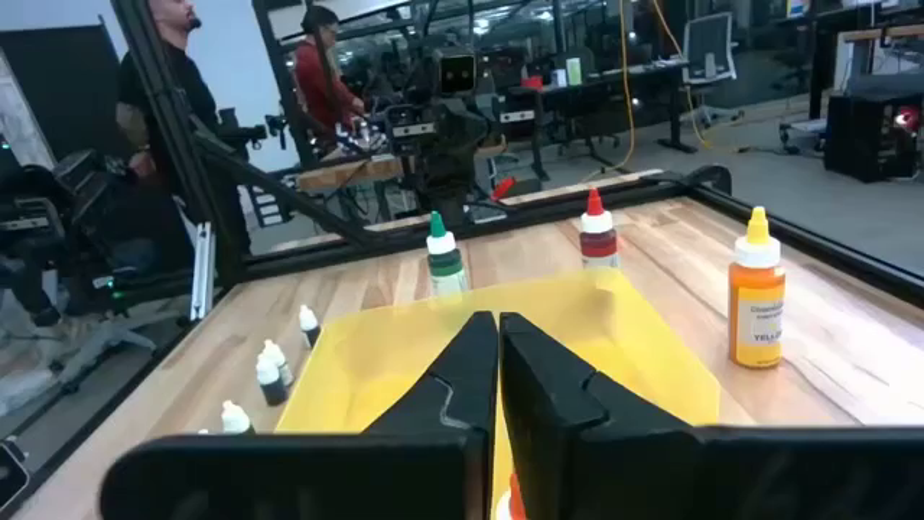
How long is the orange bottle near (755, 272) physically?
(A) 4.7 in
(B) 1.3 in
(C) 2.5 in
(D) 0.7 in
(A)
